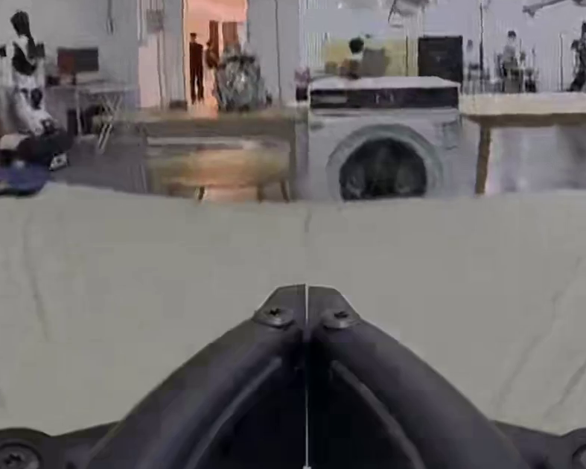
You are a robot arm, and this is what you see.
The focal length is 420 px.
**Question:** Pick the nearer of the point at column 495, row 1 and the point at column 132, row 162.
**Answer:** point at column 132, row 162

**Question:** what is the distance from camera to the point at column 104, row 158 minus the distance to the point at column 487, row 179
Answer in centimeters. Digits only.
**Answer:** 282

**Question:** What's the depth of the point at column 436, row 7 in this frame, in centimeters? Digits only.
**Answer:** 708

**Question:** What's the camera depth reading for the point at column 255, row 177, in centimeters? Digits only.
**Answer:** 197

**Question:** Is the point at column 100, row 48 nearer than 1000 cm to the camera or not? Write 1 for yes and 0 for no.
**Answer:** 1

